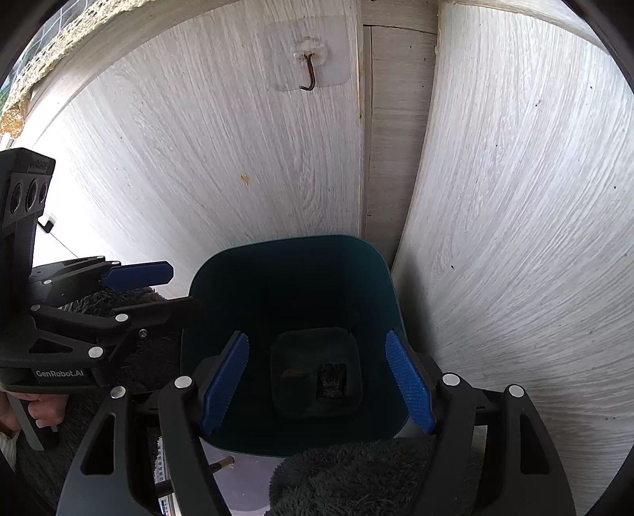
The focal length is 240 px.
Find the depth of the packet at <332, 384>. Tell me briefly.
The distance from the camera to the packet at <332, 384> is 16.6 inches.
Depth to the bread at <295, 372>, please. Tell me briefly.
The bread at <295, 372> has a depth from the camera of 17.7 inches.
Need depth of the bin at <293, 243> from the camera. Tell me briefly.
The camera sees the bin at <293, 243> at a depth of 10.6 inches.
